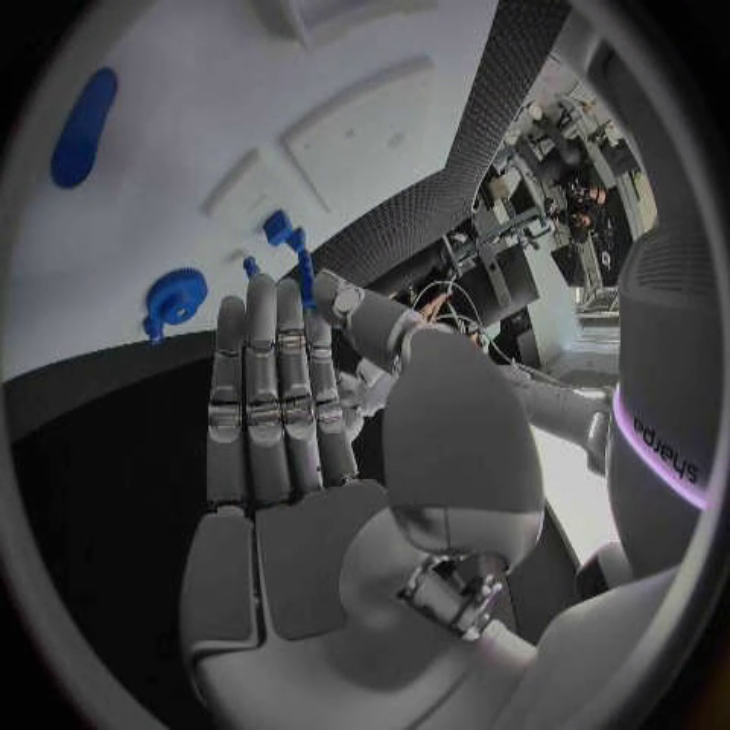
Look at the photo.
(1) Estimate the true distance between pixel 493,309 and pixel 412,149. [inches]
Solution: Roughly 52.3 inches
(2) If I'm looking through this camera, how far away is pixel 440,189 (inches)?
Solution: Roughly 11.2 inches
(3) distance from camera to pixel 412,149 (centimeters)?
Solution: Roughly 15.9 centimeters
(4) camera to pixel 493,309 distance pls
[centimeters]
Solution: Roughly 118.5 centimeters
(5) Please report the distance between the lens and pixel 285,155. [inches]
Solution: Roughly 4.2 inches
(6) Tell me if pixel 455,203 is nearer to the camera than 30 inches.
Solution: Yes
